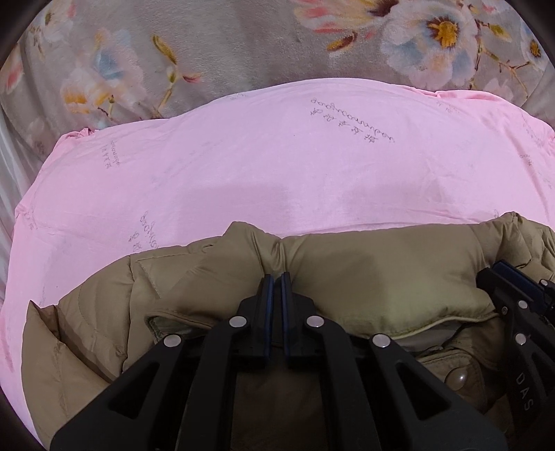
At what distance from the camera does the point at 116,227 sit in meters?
0.18

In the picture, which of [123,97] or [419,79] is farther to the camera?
[123,97]

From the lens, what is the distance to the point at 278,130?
21.1 centimetres

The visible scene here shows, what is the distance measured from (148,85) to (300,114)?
0.30m

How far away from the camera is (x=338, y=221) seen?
144mm

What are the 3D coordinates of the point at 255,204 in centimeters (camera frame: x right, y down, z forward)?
(-1.7, -1.7, 16.6)

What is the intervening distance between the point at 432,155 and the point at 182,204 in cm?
24.6

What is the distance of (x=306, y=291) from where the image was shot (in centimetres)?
10.1

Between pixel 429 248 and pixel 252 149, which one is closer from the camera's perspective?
pixel 429 248

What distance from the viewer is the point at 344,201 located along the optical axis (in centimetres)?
15.2

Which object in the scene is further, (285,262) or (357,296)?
(285,262)

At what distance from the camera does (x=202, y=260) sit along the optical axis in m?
0.12

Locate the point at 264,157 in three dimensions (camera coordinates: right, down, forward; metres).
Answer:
(-0.012, -0.065, 0.194)

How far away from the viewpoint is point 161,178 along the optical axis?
0.22m

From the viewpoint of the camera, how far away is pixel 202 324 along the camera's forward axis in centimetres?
8.6

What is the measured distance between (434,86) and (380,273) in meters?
0.42

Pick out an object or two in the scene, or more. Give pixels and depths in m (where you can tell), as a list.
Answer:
- snap button (458,376)
- grey floral blanket (243,45): 0.234 m
- pink cloth (278,167): 0.184 m
- olive-khaki padded jacket (382,278): 0.083 m

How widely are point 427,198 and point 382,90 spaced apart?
20.3 centimetres
